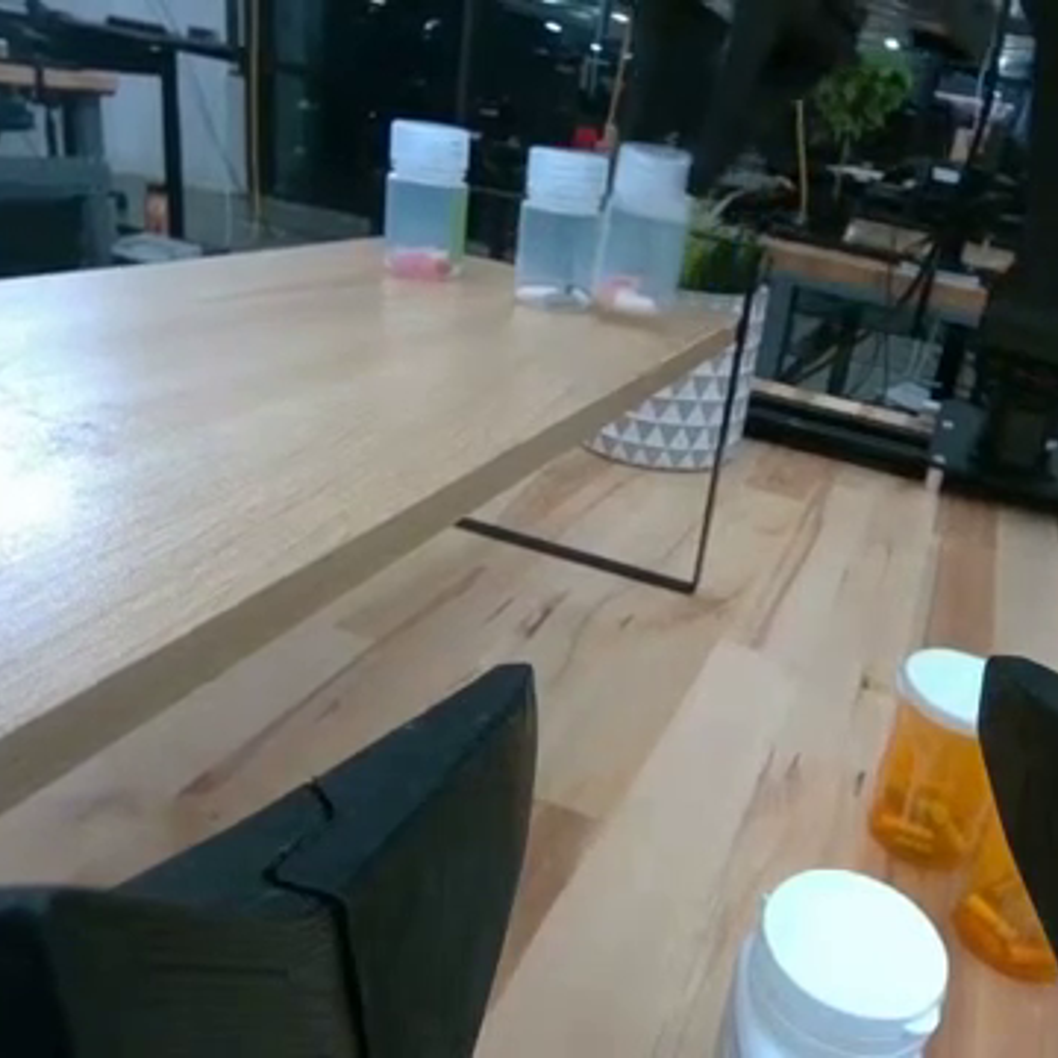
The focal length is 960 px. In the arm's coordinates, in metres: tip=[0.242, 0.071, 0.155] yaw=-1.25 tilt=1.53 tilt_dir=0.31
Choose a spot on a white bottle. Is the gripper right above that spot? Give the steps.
White bottle: pixel (841, 980)
Spot straight below the gripper: below the image
Gap right in the image ≈ 0.039 m
Gap up in the image ≈ 0.043 m
Image right, in the arm's axes = (cos(yaw), sin(yaw)) = (cos(-1.25), sin(-1.25)) = (0.315, -0.949)
Image up, in the arm's axes = (-sin(yaw), cos(yaw)) = (0.949, 0.315)
Move = gap right × image right + gap up × image up = 0.039 × (0.315, -0.949) + 0.043 × (0.949, 0.315) = (0.053, -0.023) m
Target = tip + move = (0.242, 0.071) + (0.053, -0.023) = (0.295, 0.048) m
Length of the move = √(0.053² + (-0.023)²) = 0.058 m
Lined up (within 0.02 m)? 0.058 ≥ 0.02, so no
